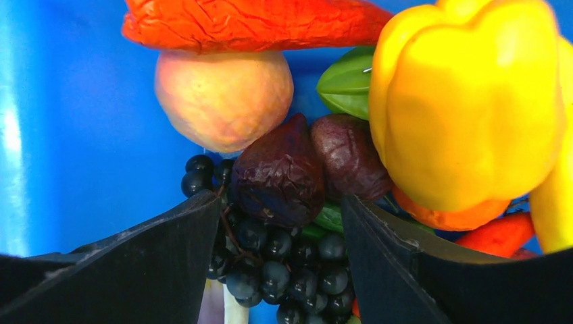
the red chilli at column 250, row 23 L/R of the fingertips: left
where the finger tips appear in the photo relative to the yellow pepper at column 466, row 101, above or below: below
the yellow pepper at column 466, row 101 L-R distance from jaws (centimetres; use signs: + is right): +6.3
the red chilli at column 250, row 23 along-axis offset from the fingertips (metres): 0.030
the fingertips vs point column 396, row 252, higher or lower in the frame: higher
